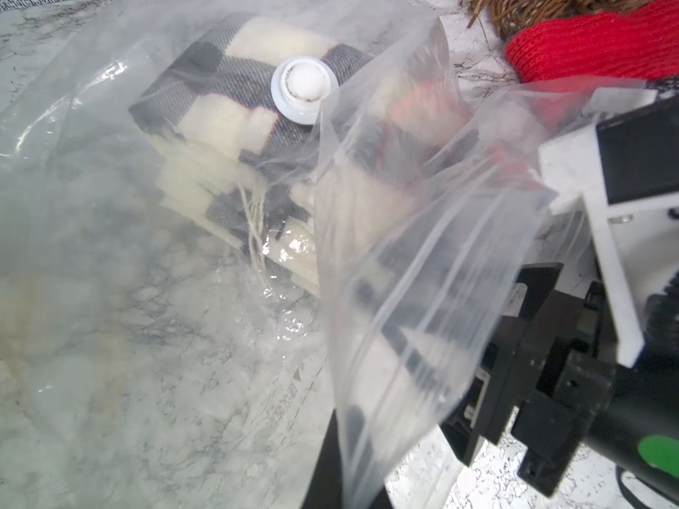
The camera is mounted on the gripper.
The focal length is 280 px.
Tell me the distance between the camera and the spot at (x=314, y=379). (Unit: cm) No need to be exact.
24 cm.
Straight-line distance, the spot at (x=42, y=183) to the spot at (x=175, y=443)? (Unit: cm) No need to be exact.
27 cm.
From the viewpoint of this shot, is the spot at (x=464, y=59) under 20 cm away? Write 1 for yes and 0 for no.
0
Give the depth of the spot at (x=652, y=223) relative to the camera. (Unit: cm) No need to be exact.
11 cm.
